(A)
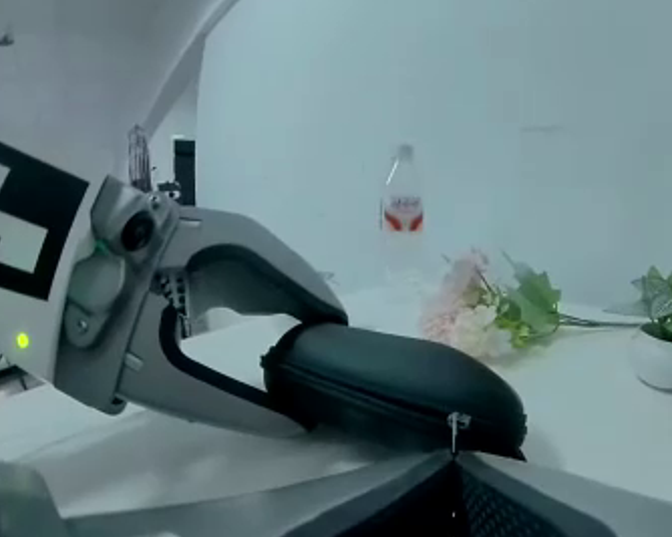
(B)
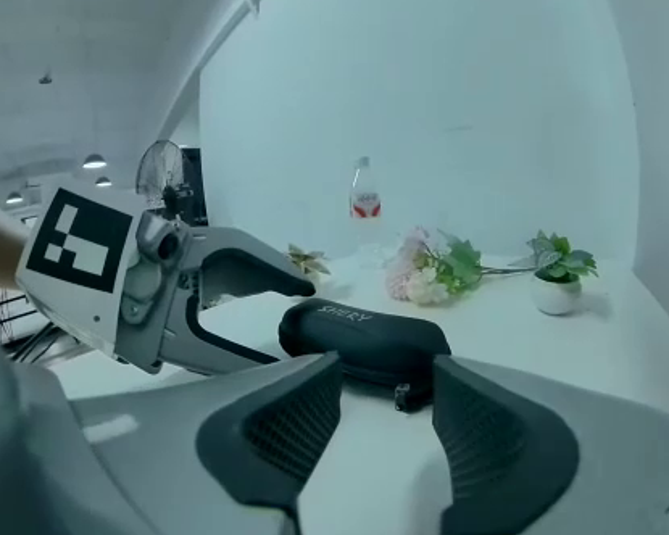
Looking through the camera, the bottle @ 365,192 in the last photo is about 0.439 m away.
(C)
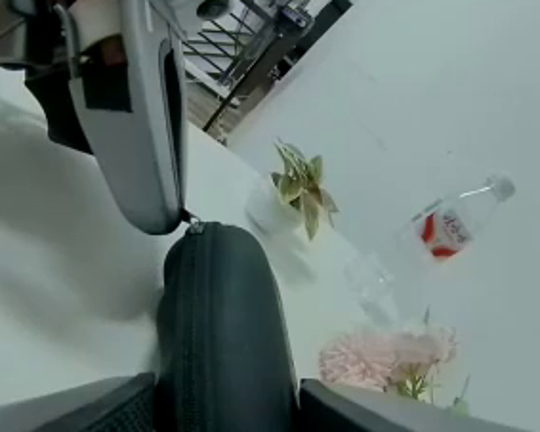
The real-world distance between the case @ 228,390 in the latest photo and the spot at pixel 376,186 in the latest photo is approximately 0.767 m.
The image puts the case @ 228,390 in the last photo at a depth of 0.091 m.
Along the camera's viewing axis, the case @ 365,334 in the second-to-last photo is 0.180 m out.
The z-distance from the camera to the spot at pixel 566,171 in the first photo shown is 0.420 m.
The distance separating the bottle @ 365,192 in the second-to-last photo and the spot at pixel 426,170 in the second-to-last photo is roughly 0.268 m.
